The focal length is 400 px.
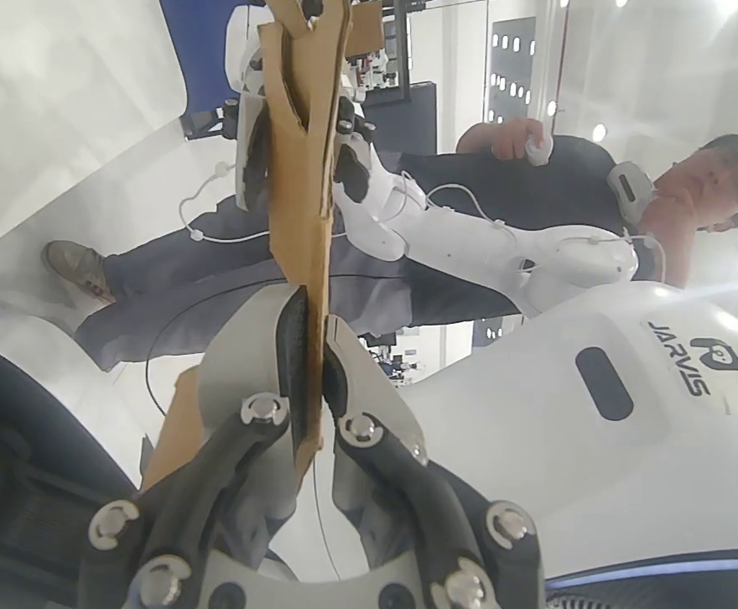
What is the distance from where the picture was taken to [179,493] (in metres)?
0.067

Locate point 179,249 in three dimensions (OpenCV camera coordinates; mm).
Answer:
(-528, -156, 1076)

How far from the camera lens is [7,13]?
0.289m

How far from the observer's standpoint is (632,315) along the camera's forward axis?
1.190 ft

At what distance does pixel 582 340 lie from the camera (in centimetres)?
37.2

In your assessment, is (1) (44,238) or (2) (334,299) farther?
(1) (44,238)

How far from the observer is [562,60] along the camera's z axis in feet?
22.289

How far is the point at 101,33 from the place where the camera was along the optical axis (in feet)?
1.349

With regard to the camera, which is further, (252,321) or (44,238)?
(44,238)

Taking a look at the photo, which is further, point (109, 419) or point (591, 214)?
point (591, 214)

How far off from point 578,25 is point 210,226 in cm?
776.1

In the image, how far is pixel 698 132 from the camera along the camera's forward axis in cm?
503.7

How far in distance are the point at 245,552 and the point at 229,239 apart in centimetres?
104.2

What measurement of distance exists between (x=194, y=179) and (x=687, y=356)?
2.101 metres

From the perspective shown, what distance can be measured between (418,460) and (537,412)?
0.302 metres

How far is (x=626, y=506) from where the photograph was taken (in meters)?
0.284

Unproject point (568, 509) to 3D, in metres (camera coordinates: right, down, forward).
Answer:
(0.145, 0.149, 0.298)
